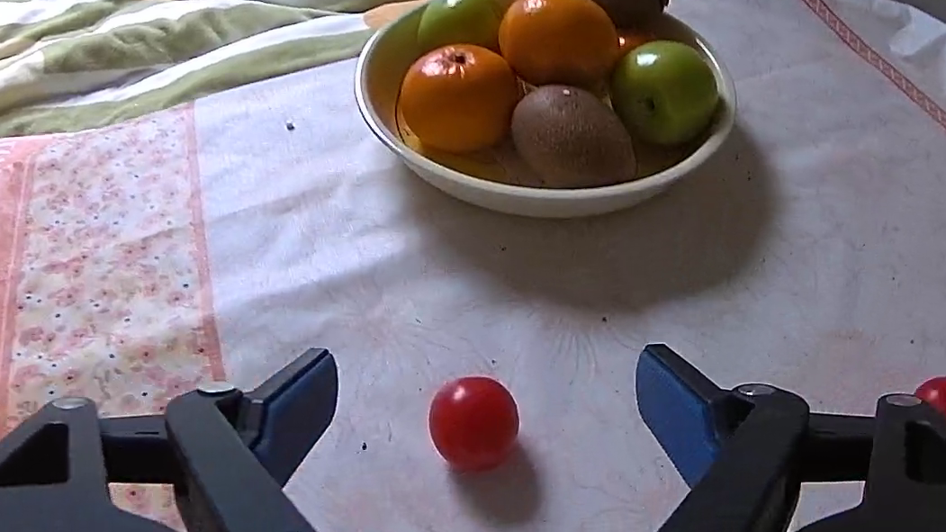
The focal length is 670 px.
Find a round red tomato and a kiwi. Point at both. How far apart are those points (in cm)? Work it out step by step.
Round red tomato: at (471, 414), depth ≈ 22.2 cm
Kiwi: at (571, 138), depth ≈ 29.4 cm
Offset across the image ≈ 11.0 cm
Depth offset = 29.4 - 22.2 = 7.2 cm
Total distance = sqrt(offset across the image^2 + depth offset^2) = sqrt(11.0^2 + 7.2^2) = 13.1 cm
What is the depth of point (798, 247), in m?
0.307
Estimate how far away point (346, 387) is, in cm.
25.5
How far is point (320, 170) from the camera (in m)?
0.344
